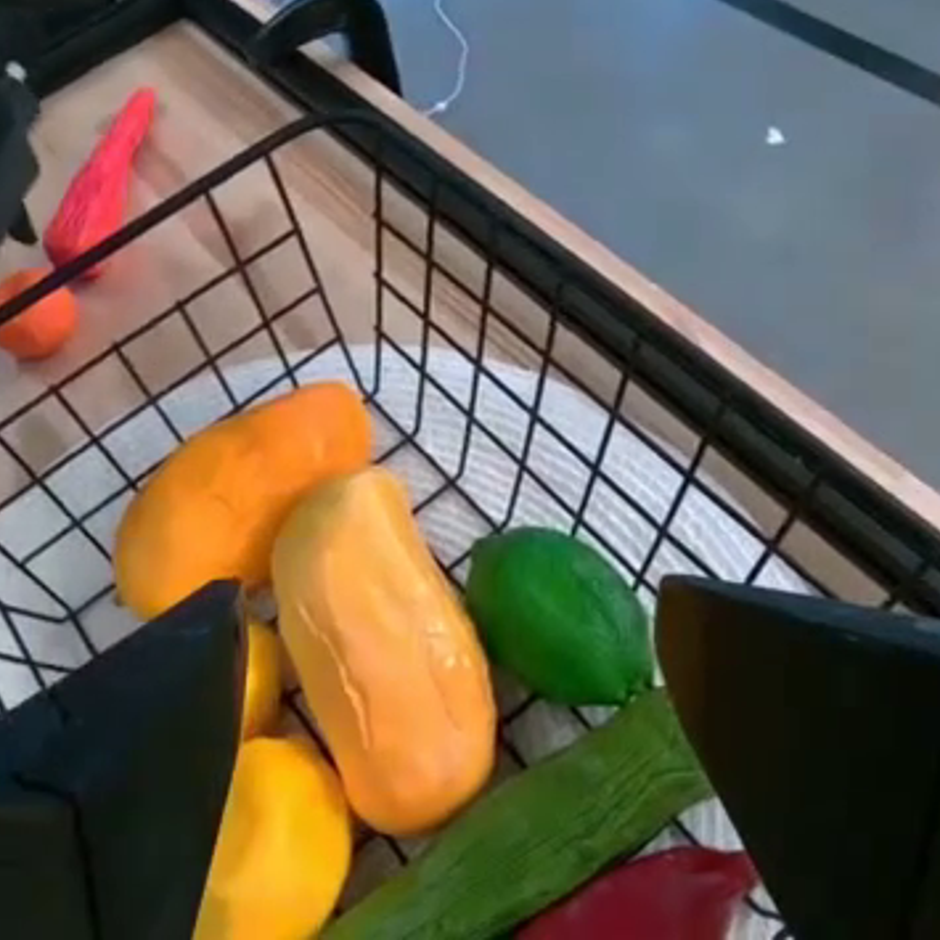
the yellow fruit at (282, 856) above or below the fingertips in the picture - below
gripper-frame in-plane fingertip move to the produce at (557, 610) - 4.6 centimeters to the right / 8.2 centimeters down
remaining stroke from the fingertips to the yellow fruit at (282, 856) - 9.4 centimeters
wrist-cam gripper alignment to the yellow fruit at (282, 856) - 3.8 centimeters to the left / 13.5 centimeters down
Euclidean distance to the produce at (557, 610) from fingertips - 17.1 centimeters
